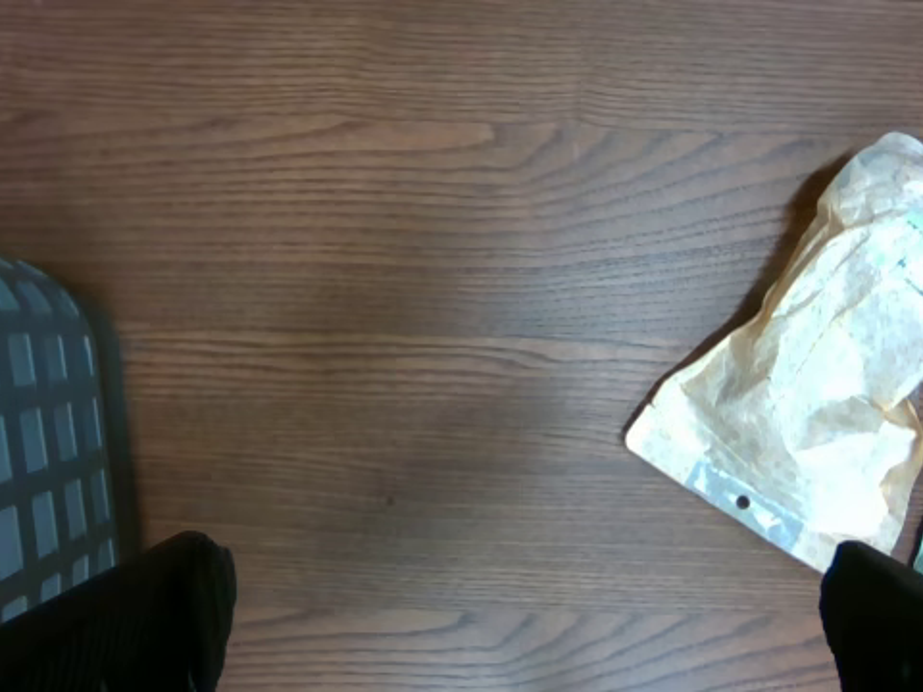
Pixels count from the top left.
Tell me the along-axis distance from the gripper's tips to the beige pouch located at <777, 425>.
Still 20.9cm.
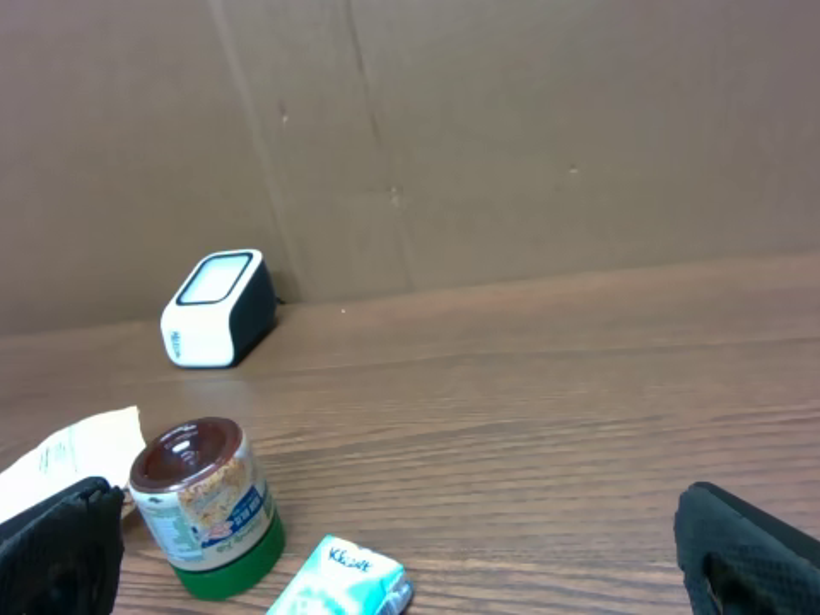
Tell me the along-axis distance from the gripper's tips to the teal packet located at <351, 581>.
Still 12.3cm.
